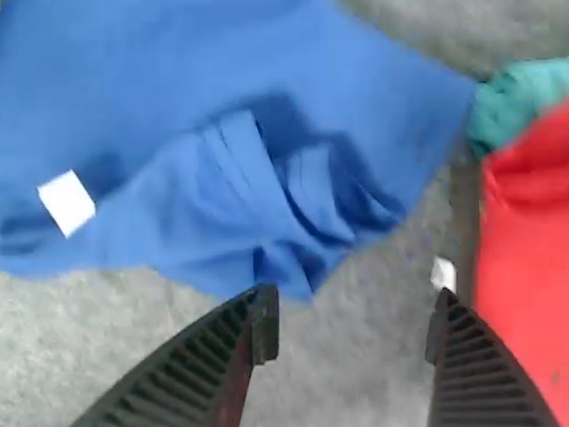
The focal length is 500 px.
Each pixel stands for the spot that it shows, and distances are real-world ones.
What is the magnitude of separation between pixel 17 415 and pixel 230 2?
24.1 cm

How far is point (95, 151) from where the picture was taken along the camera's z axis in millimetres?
225

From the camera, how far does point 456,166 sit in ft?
0.744

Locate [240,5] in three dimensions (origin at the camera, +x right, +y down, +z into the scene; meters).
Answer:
(-0.018, -0.084, 0.204)

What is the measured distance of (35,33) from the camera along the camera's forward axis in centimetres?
20.8

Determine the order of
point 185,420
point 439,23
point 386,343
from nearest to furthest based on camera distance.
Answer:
point 185,420, point 439,23, point 386,343

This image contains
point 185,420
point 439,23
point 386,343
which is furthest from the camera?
point 386,343

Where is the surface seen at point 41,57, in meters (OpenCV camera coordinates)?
(-0.100, -0.064, 0.210)

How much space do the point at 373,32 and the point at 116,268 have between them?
16.0 centimetres

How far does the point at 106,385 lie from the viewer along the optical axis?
10.61 inches

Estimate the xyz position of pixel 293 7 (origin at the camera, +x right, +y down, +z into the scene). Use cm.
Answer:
(0.4, -8.3, 20.4)

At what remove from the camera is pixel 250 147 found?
8.74 inches

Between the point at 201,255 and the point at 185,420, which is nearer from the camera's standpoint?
the point at 185,420

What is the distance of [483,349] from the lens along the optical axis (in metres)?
0.103

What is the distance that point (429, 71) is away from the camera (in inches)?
8.27

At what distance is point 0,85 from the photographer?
21.5 cm

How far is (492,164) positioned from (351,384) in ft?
0.488

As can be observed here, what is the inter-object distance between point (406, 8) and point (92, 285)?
7.50 inches

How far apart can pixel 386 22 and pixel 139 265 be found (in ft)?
0.499

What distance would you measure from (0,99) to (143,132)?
0.060 metres

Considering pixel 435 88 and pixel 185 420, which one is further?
pixel 435 88

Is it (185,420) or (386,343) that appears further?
(386,343)

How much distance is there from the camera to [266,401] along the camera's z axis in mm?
272
